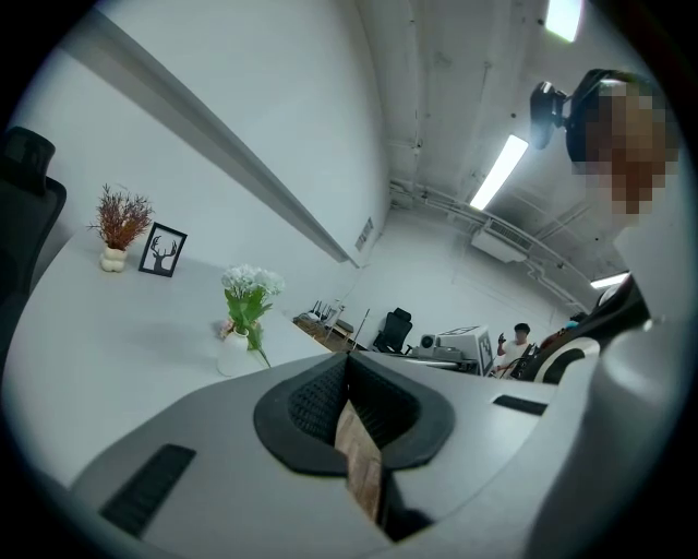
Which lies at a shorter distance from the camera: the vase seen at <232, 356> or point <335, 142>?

vase seen at <232, 356>

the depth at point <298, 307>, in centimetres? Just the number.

216.9

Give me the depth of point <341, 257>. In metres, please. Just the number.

2.637

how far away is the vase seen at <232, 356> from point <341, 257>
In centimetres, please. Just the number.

237.8

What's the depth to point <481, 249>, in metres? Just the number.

2.628

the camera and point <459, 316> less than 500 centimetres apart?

Yes.

